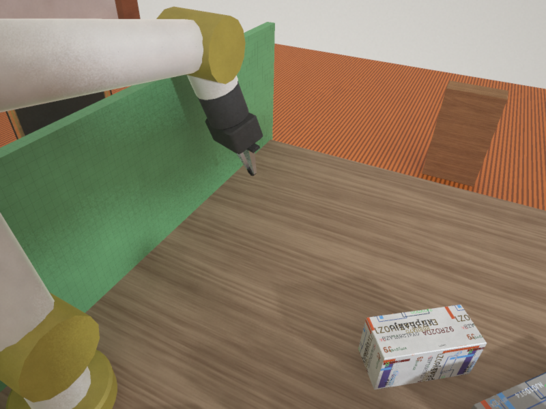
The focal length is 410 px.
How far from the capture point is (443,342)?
20.44 inches

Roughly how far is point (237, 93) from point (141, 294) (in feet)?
1.178

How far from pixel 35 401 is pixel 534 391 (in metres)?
0.571

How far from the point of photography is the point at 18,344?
1.268ft

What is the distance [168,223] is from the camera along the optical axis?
2.526 ft

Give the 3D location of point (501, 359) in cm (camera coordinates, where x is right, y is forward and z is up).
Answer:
(32.6, 58.4, -22.2)

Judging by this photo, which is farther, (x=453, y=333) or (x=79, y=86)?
(x=453, y=333)

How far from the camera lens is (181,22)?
1.739ft

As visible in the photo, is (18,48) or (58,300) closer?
(18,48)

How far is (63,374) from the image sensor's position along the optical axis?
427 millimetres

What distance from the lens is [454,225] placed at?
82.0cm

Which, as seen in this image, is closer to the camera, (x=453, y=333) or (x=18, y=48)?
(x=18, y=48)

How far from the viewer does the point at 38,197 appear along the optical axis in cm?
49.9

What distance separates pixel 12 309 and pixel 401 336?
436mm

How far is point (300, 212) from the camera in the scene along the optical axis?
0.843 m

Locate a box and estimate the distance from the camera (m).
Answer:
(420,345), 0.515 m

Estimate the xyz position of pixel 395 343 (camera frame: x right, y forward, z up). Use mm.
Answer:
(155, 517, -176)

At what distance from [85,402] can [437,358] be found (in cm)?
43.8
